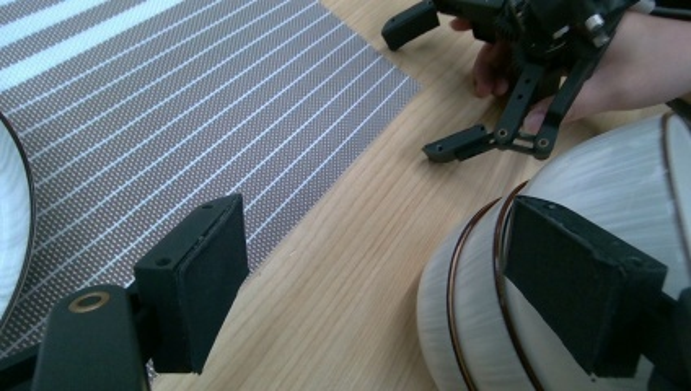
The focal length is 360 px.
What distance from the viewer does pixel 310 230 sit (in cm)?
19.6

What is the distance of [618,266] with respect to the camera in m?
0.061

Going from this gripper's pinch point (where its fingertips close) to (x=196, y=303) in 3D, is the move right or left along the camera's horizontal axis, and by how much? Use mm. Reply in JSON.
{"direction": "left", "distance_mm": 41}

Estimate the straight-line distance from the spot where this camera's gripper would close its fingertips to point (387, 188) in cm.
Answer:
11.0

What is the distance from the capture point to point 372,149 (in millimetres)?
229

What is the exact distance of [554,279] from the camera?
0.076 metres

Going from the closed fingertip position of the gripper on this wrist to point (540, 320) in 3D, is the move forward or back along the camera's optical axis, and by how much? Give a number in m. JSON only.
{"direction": "back", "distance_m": 0.019}

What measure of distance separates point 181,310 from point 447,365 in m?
0.109

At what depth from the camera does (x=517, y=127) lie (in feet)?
0.669

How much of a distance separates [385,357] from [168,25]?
232 millimetres

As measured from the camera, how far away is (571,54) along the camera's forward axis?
0.198 m

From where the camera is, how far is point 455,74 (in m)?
0.278

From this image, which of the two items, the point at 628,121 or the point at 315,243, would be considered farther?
the point at 628,121

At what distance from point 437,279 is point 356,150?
0.104m

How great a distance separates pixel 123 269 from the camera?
0.162m

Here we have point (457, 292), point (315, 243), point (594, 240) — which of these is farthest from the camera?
point (315, 243)

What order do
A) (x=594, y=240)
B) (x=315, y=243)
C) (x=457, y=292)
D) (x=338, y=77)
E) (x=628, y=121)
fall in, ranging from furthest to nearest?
(x=628, y=121)
(x=338, y=77)
(x=315, y=243)
(x=457, y=292)
(x=594, y=240)

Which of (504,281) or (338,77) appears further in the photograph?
(338,77)

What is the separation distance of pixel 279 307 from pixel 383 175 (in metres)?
0.101

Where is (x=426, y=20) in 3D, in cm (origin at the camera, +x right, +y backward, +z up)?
(5.6, -24.7, 12.3)

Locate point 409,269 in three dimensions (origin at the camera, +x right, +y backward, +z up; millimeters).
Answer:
(37, -205, -43)

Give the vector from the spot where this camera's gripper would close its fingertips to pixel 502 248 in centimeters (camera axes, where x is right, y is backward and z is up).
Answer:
(4.3, -0.4, -1.0)

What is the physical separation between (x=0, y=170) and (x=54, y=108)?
4.7 centimetres

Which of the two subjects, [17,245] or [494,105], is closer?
[17,245]

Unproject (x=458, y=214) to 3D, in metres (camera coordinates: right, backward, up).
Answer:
(0.074, -0.231, -0.012)

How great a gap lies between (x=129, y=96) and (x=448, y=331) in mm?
199

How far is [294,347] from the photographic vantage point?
0.172 metres
